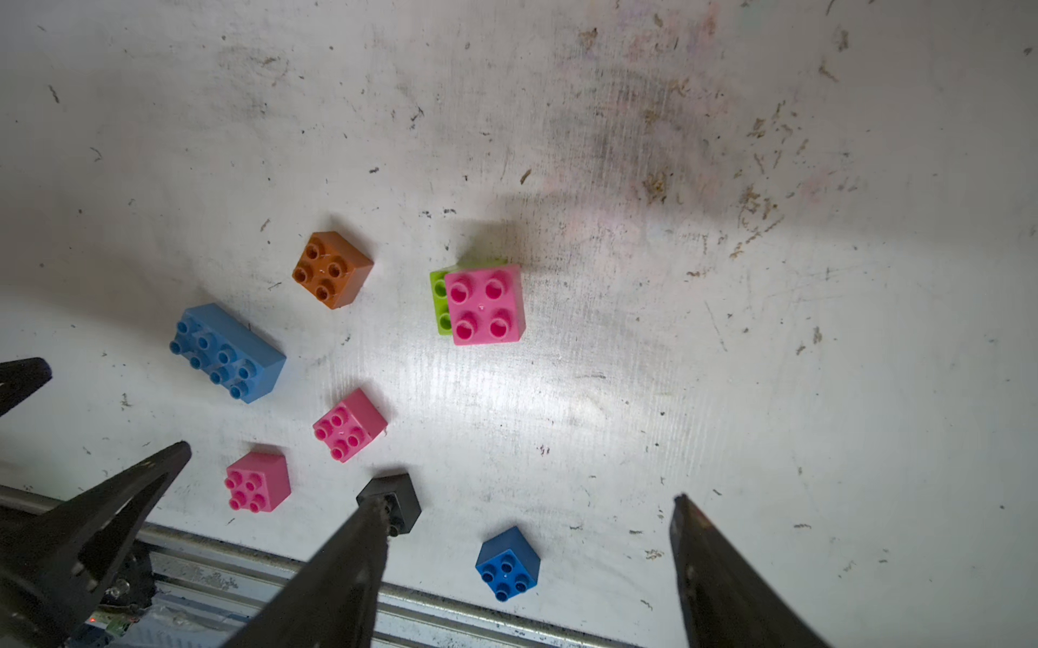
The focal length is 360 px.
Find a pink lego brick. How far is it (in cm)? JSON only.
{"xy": [484, 293], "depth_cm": 16.2}
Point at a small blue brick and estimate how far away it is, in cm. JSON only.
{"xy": [221, 349], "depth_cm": 23.3}
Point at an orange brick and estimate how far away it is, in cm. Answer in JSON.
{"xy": [333, 268], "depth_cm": 21.2}
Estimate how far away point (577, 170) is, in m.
0.202
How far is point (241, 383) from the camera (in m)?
0.239
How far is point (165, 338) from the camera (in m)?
0.263
